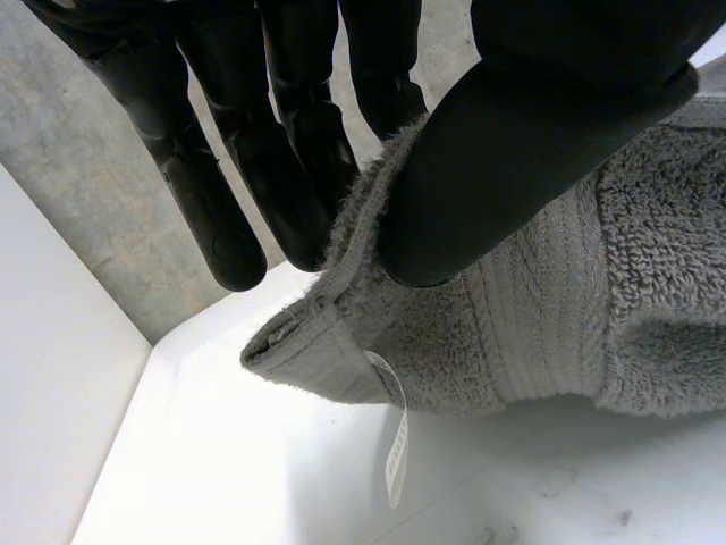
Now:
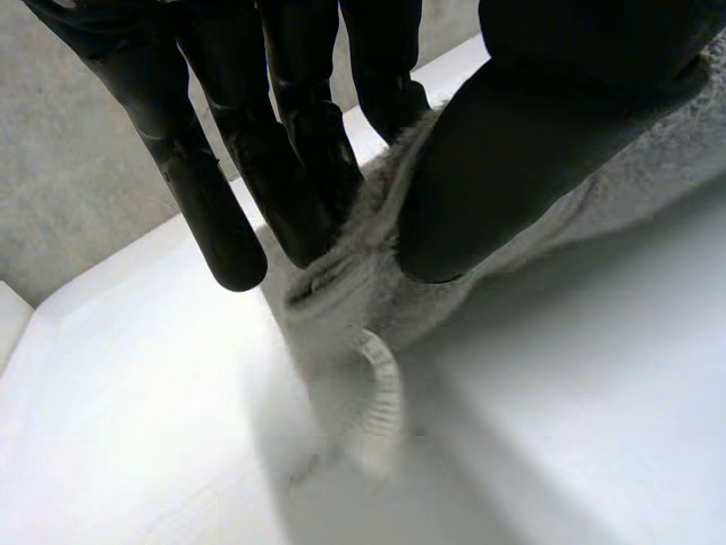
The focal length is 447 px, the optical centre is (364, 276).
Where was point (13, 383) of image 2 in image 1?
[138, 417]
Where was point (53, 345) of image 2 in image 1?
[174, 383]
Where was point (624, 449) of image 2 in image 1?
out of view
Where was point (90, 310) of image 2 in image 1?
[208, 351]
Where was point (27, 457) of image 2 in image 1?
[159, 494]
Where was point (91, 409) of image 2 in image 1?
[218, 451]
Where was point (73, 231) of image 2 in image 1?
[191, 275]
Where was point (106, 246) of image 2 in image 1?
[218, 290]
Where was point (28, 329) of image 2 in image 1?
[146, 369]
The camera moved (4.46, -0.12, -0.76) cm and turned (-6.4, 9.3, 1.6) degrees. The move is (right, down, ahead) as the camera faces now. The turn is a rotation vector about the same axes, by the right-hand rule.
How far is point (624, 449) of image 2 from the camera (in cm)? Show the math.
In image 1: out of view, so can't triangulate
Depth ≈ 15.6 cm
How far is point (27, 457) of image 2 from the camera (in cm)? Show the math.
In image 1: (159, 494)
Lens distortion: small
Corrected for the turn = (159, 494) rotated by (6.4, -9.3, -1.6) degrees = (83, 458)
Shift in x = 83 - 27 = 56 px
Pixels from centre = 83 - 364 = -281 px
Depth = (focal length · move right - pixels from centre · move ahead) / shift = (447 · 4.46 - (-281) · (-0.76)) / 56 = (1993.62 - 213.56) / 56 = 1780.06 / 56 = 31.8 cm
